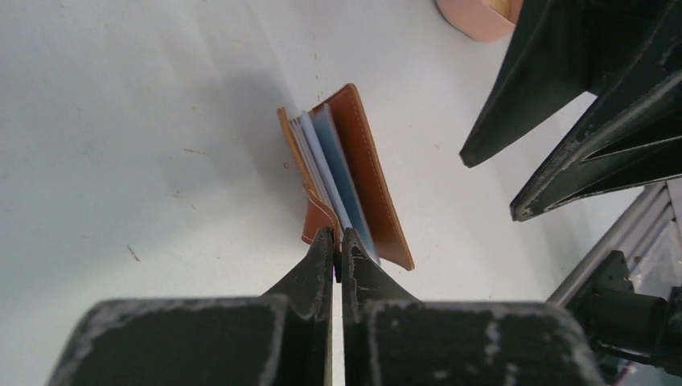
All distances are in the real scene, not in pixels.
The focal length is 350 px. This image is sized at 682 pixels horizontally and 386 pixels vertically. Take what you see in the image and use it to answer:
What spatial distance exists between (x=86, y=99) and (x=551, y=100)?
0.25m

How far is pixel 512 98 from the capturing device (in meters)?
0.17

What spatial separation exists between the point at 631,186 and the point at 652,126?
0.03m

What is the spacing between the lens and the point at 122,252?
18.7 centimetres

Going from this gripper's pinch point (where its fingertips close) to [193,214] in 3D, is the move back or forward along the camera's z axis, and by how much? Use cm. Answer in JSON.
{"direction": "forward", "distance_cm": 5.7}

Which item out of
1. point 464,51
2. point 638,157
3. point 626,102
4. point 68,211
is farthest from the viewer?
point 464,51

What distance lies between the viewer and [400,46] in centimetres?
29.7

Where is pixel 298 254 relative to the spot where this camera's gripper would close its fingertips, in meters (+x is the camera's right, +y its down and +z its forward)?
(-0.029, 0.024, 0.088)

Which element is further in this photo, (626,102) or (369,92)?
(369,92)

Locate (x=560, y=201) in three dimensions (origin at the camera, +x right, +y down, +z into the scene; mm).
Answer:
(100, 3, 157)

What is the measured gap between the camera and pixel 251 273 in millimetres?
220

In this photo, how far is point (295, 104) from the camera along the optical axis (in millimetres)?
244

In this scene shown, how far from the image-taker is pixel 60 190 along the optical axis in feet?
0.58

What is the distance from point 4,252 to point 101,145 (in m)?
0.07

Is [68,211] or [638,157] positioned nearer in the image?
[638,157]

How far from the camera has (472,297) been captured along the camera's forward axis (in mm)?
320

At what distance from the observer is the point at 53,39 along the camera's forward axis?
17.8 centimetres

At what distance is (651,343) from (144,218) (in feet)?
1.54

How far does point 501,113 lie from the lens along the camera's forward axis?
174 mm

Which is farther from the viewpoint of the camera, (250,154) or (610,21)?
(250,154)

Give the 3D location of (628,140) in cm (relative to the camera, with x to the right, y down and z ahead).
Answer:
(11.8, -2.2, 14.1)

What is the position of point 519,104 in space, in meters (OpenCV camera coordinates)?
(0.089, -0.046, 0.174)

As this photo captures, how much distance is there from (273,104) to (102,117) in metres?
0.10

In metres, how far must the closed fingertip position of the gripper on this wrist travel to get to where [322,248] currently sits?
0.03

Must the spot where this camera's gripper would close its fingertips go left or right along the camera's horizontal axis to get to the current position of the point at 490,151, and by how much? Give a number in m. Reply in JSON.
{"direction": "right", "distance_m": 0.082}

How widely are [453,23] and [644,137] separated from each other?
0.757 ft

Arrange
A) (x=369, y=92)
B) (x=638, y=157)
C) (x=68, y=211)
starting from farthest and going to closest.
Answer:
(x=369, y=92) > (x=68, y=211) > (x=638, y=157)
